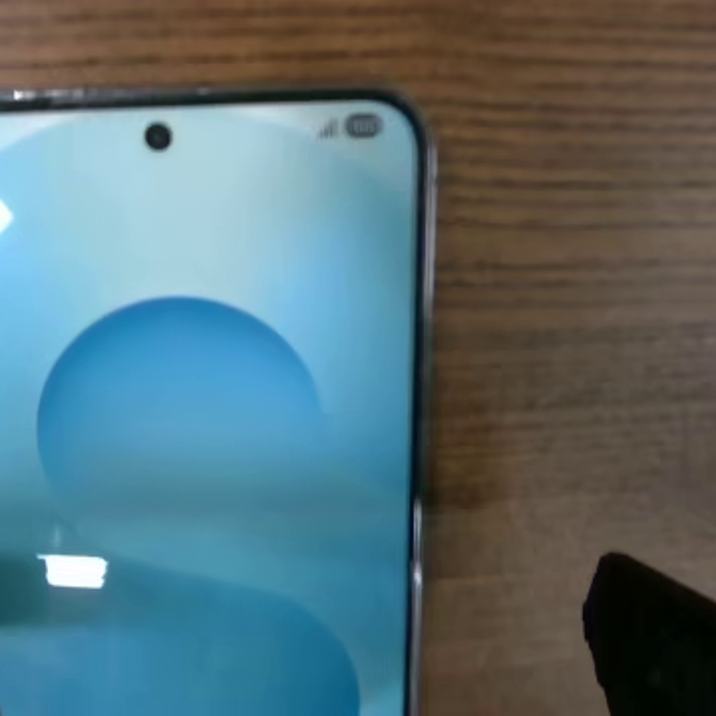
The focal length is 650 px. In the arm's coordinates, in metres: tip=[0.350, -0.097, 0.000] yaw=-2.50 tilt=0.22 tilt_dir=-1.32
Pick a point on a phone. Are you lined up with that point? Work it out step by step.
Phone: at (166, 255)
Where the gripper would land: (268, 549)
Error right in the image ≈ -0.015 m
Error up in the image ≈ 0.047 m
Image right, in the arm's axes = (cos(yaw), sin(yaw)) = (cos(-2.50), sin(-2.50)) = (-0.801, -0.598)
Image up, in the arm's axes = (-sin(yaw), cos(yaw)) = (0.598, -0.801)
Move = error right · image right + error up · image up = -0.015 · (-0.801, -0.598) + 0.047 · (0.598, -0.801) = (0.040, -0.029) m
Goal = tip + move = (0.350, -0.097) + (0.040, -0.029) = (0.390, -0.126) m
Distance to move = √(0.040² + (-0.029)²) = 0.049 m
Lined up (within 0.02 m)? 0.049 ≥ 0.02, so no
